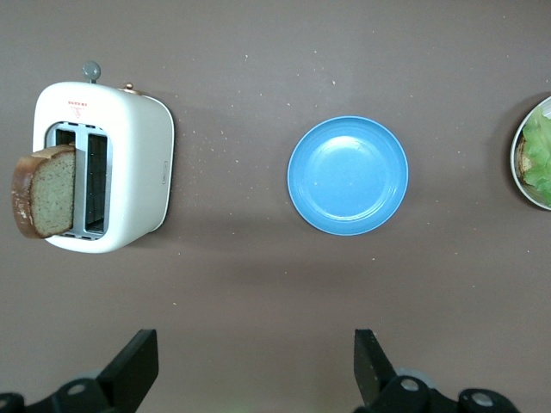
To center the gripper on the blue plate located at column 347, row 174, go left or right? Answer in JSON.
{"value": "right"}
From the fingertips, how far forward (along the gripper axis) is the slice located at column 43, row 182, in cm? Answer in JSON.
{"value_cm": 21.7}
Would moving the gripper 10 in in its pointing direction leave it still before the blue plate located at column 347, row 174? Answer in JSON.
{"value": true}
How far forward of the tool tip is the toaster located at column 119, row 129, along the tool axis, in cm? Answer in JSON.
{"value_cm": 26.2}
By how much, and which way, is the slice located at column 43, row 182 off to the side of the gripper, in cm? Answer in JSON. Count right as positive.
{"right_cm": -25.6}
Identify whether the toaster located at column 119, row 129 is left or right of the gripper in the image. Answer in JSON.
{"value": "left"}
